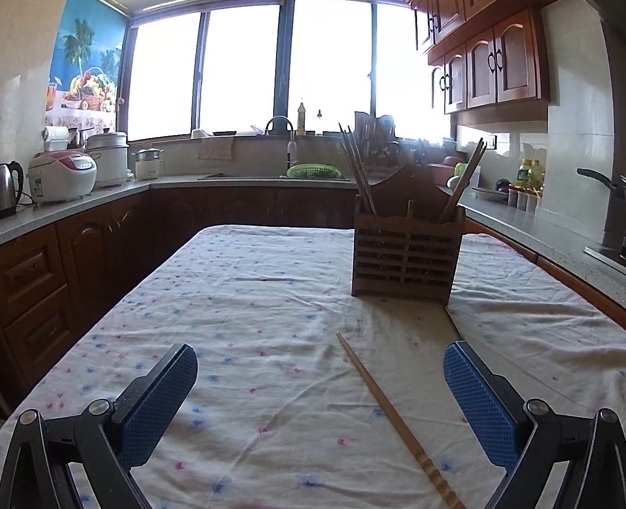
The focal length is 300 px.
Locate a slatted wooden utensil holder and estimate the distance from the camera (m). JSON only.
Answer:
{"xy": [405, 257], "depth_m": 0.383}

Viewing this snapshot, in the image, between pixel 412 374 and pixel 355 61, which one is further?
pixel 355 61

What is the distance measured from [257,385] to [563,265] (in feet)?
2.046

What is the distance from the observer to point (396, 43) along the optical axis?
71.49 inches

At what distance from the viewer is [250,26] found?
1.776 metres

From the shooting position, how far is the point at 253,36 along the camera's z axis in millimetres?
1805

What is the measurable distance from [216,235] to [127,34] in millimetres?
2405

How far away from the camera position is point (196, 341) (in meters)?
0.293

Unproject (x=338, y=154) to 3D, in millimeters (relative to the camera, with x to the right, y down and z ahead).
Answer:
(165, -651, 1885)

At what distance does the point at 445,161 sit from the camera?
1.744 meters

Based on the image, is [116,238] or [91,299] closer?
[91,299]

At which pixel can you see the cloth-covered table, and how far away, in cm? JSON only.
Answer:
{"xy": [245, 307], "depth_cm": 36.4}

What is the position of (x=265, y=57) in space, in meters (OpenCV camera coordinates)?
(-0.356, -1.461, 1.866)

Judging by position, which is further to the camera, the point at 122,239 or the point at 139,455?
the point at 122,239

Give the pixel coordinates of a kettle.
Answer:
[4,189]

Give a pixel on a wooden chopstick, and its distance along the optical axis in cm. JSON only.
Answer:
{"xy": [400, 428], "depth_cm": 19.5}

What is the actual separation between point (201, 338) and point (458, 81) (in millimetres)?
1800

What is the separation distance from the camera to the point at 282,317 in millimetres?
349

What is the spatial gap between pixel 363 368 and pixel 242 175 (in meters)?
1.846

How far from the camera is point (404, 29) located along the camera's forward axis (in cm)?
176.7

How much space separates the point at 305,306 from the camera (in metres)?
0.376
